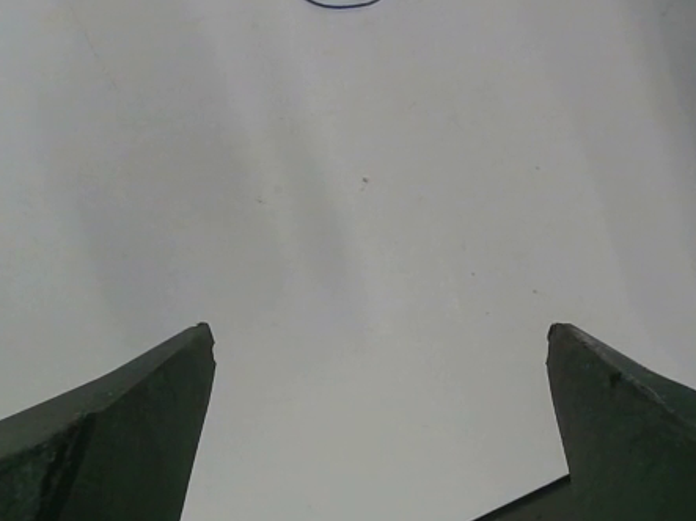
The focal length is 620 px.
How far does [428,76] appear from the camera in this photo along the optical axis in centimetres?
41.6

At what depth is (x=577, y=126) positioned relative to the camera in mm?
437

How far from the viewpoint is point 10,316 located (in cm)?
36.7

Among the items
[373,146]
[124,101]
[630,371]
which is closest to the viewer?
[630,371]

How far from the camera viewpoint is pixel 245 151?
39.3 centimetres

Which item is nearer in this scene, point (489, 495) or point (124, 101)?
point (124, 101)

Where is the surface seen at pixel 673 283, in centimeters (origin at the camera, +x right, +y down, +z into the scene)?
(24.8, 1.7, 45.3)

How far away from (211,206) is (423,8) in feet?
0.642

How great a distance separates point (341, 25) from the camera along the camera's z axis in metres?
0.405

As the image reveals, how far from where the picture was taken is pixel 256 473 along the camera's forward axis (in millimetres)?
394

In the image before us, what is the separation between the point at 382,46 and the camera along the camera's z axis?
16.15 inches

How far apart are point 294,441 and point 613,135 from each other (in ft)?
1.034

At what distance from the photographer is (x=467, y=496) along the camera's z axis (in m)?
0.421

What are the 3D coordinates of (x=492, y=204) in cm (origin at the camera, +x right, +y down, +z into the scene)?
(10.1, -3.9, 42.5)

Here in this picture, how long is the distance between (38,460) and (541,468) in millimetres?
415

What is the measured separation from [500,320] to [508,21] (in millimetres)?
212

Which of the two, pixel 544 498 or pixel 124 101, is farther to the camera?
pixel 544 498

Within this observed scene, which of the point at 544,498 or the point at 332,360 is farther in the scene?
the point at 544,498

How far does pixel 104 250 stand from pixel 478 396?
26.1 centimetres

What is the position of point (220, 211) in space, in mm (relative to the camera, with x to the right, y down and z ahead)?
(-79, -31, 390)

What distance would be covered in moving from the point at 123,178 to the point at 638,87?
1.210 feet

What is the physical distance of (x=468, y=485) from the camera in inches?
16.60

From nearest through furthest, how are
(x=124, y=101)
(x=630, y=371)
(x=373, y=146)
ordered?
1. (x=630, y=371)
2. (x=124, y=101)
3. (x=373, y=146)
